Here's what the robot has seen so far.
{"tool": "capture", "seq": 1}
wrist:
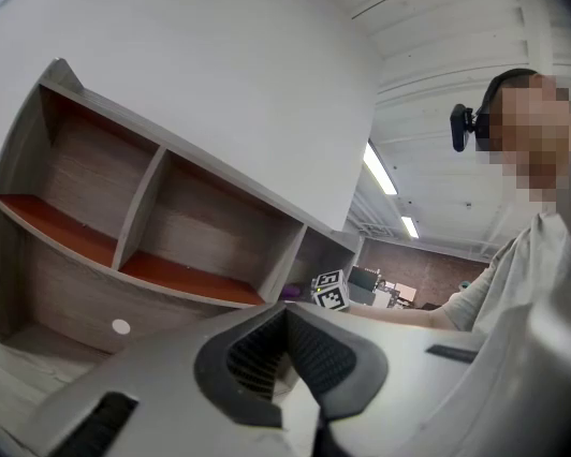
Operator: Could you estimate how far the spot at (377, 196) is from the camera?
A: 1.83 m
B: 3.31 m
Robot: B: 3.31 m
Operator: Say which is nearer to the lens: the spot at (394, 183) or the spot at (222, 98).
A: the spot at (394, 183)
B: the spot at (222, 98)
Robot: B: the spot at (222, 98)
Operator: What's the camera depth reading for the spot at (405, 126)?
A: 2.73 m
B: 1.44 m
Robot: B: 1.44 m
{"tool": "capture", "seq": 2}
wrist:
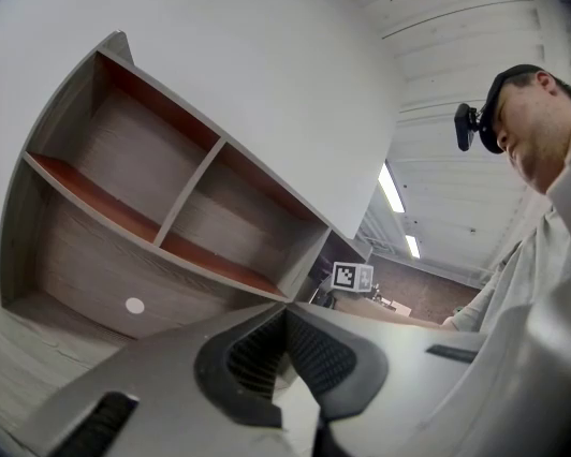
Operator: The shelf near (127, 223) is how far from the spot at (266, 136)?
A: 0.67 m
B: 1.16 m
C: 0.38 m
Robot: C: 0.38 m
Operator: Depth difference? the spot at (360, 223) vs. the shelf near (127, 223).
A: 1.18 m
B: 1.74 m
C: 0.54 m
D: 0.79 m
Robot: C: 0.54 m
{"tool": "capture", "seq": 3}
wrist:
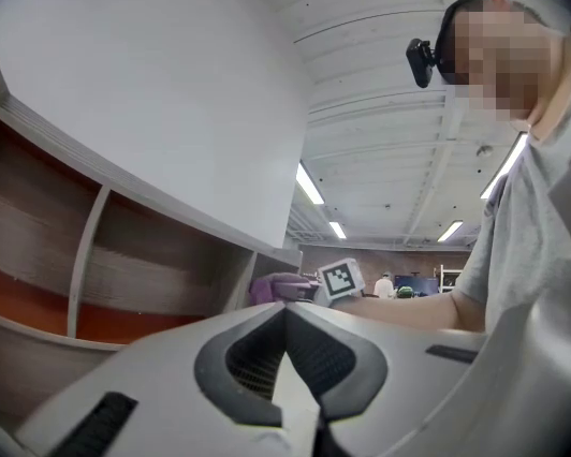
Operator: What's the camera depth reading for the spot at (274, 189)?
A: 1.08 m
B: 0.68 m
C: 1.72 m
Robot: B: 0.68 m
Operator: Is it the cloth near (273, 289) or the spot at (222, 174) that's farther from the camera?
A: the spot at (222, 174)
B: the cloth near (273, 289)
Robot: A: the spot at (222, 174)
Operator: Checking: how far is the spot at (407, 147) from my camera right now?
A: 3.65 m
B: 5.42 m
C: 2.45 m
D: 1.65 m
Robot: D: 1.65 m
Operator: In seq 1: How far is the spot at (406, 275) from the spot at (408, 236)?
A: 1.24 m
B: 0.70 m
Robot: A: 1.24 m
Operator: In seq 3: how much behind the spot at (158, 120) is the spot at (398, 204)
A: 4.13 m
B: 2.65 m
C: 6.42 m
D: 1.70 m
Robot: B: 2.65 m
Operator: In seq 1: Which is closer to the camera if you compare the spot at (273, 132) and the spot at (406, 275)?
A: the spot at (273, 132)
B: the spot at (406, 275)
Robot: A: the spot at (273, 132)
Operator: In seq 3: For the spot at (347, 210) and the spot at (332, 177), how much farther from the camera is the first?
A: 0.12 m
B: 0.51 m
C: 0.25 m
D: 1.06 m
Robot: D: 1.06 m
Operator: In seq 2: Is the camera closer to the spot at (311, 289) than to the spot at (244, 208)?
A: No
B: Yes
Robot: A: No
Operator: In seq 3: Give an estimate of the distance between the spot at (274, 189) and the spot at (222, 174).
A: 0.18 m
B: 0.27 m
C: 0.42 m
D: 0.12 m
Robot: B: 0.27 m
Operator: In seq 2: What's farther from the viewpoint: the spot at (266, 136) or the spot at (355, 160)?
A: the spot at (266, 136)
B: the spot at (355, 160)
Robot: B: the spot at (355, 160)
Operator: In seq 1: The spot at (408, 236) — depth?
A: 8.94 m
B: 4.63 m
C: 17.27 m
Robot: B: 4.63 m
